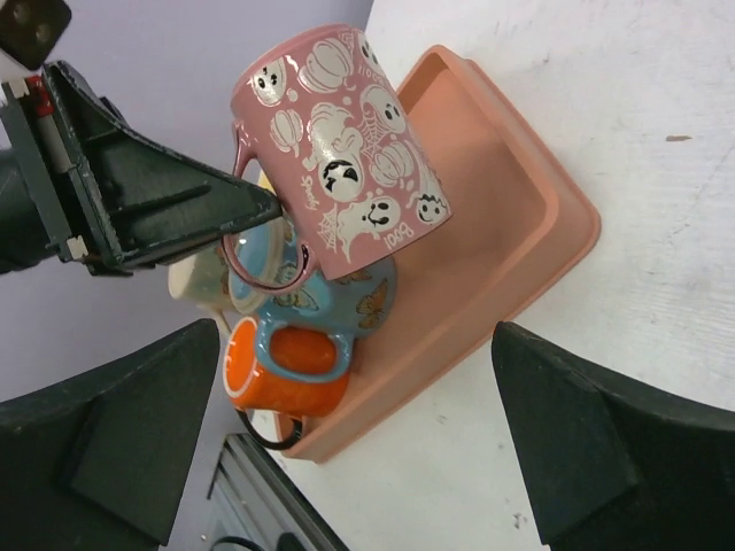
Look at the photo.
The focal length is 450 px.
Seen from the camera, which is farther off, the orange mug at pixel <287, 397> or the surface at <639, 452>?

The orange mug at pixel <287, 397>.

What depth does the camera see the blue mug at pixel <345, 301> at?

Roughly 14.0 inches.

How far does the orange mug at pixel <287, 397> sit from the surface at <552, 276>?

Roughly 8.8 inches.

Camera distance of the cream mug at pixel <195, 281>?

Roughly 15.3 inches.

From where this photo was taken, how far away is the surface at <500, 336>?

Roughly 5.6 inches.

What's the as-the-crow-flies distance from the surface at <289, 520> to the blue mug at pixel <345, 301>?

Roughly 9.9 inches.

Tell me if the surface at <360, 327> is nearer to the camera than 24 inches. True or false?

True.

